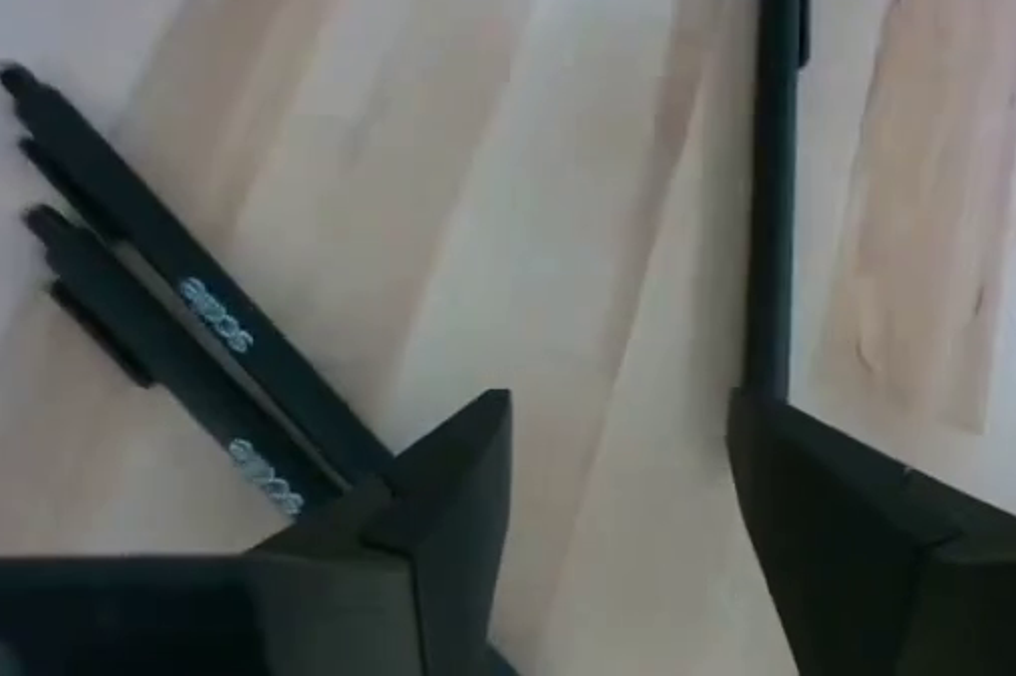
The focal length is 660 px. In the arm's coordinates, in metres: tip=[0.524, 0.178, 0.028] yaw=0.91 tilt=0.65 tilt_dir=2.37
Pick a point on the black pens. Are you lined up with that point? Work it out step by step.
Black pens: at (171, 325)
Where the gripper would land, going straight down: (605, 440)
Offset right in the picture ≈ -0.088 m
Offset up in the picture ≈ 0.020 m
Picture right, in the arm's axes = (cos(yaw), sin(yaw)) = (cos(0.91), sin(0.91)) = (0.614, 0.790)
Picture up, in the arm's axes = (-sin(yaw), cos(yaw)) = (-0.790, 0.614)
Move = offset right × picture right + offset up × picture up = -0.088 × (0.614, 0.790) + 0.020 × (-0.790, 0.614) = (-0.070, -0.057) m
Target = tip + move = (0.524, 0.178) + (-0.070, -0.057) = (0.454, 0.121) m
Length of the move = √((-0.070)² + (-0.057)²) = 0.090 m
Lined up (within 0.02 m)? 0.090 ≥ 0.02, so no
